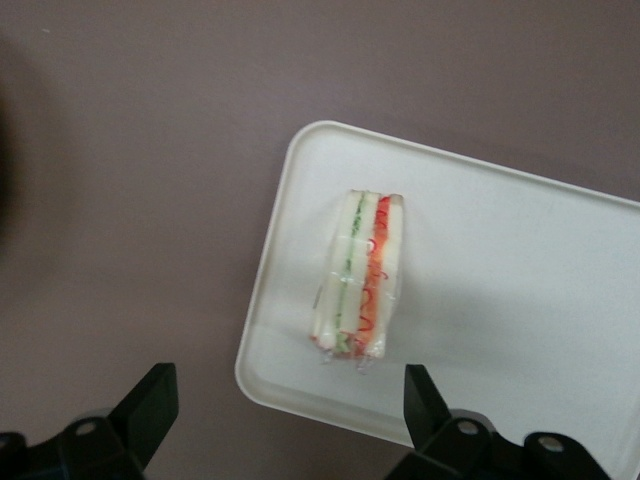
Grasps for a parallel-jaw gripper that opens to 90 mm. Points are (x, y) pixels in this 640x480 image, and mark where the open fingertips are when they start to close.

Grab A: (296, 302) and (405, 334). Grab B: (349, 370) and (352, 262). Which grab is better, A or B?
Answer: A

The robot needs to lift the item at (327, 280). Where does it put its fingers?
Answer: [[310, 256], [414, 282]]

